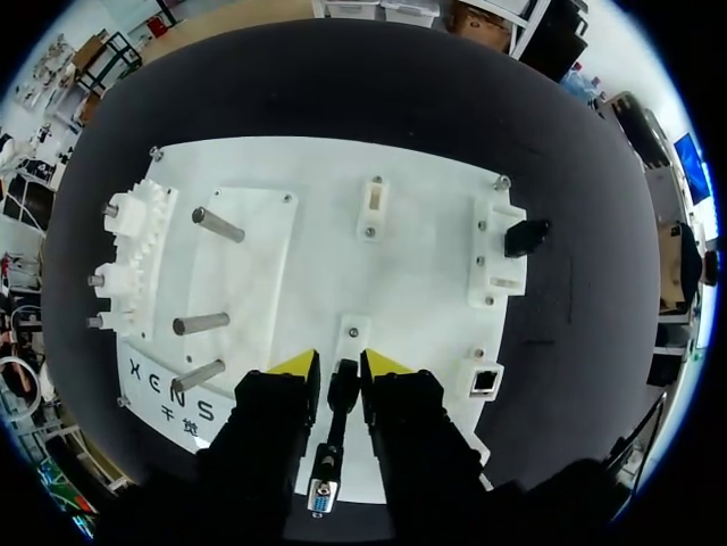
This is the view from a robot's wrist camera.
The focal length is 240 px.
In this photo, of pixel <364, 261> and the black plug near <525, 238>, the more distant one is pixel <364, 261>.
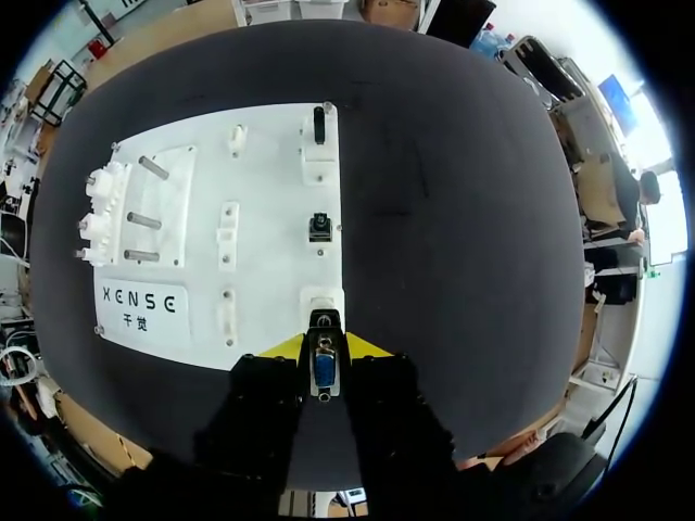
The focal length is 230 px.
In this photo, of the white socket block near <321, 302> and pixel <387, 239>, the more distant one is pixel <387, 239>.
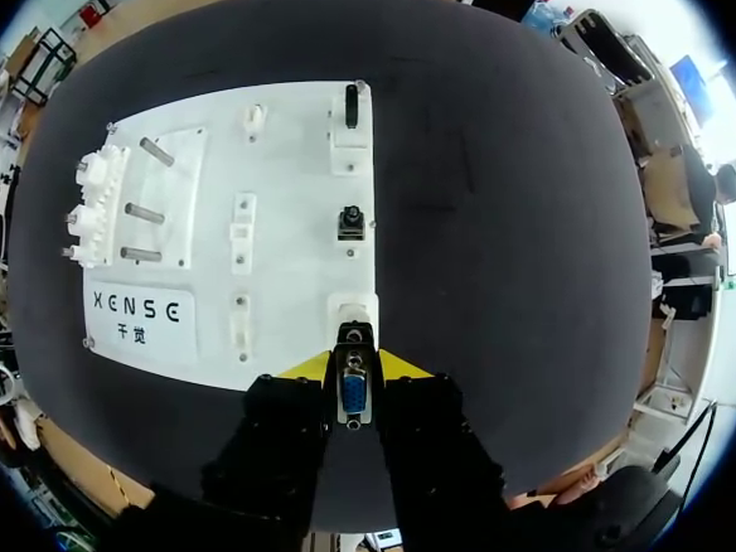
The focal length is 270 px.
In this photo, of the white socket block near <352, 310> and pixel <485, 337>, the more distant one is pixel <485, 337>.
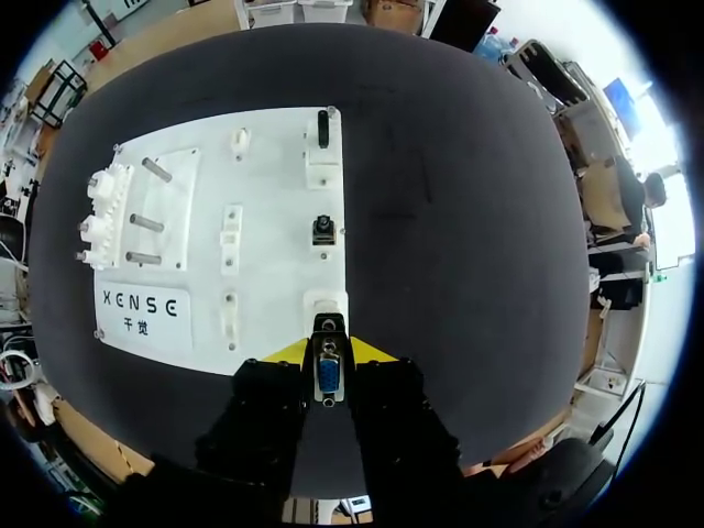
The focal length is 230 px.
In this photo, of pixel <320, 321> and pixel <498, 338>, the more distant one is pixel <498, 338>.
